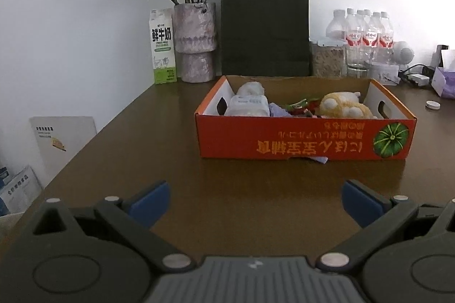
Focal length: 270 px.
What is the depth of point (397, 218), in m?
0.076
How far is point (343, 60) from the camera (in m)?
0.789
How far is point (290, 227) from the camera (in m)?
0.275
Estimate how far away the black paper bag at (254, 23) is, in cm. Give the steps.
True size ≈ 25.1 cm
Opposite edges: (221, 23), (308, 23)
Size in the image = 308 - 221 = 87 px
Depth = focal length * true size / size in the image = 270 * 25.1 / 87 = 77.9 cm
